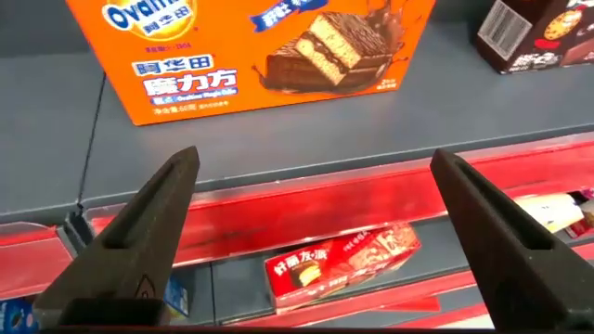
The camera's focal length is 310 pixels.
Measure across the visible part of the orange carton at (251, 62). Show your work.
Physical span ≈ 18.1 cm
Opposite edges: (101, 62), (408, 62)
Span in the image = 408 - 101 = 307 px
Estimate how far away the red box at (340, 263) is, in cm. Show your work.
Physical span ≈ 24.2 cm
Opposite edges: (271, 287), (417, 238)
Span in the image = sqrt((417 - 271)^2 + (287 - 238)^2) = 154 px
Depth = focal length * physical span / span in the image = 310 * 24.2 / 154 = 48.7 cm
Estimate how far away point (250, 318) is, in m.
0.518
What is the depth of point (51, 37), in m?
0.233
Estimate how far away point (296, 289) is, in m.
0.438
